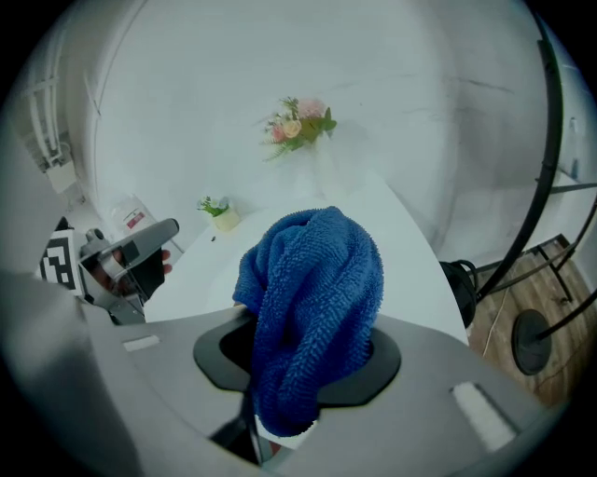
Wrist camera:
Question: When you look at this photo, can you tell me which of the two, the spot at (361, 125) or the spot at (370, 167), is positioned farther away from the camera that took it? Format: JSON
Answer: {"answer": "spot at (370, 167)"}

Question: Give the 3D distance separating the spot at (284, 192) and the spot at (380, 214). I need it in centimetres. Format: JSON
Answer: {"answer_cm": 35.5}

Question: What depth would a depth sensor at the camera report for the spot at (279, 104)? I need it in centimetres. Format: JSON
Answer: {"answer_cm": 33.3}

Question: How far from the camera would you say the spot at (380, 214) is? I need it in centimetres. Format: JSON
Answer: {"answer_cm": 30.8}

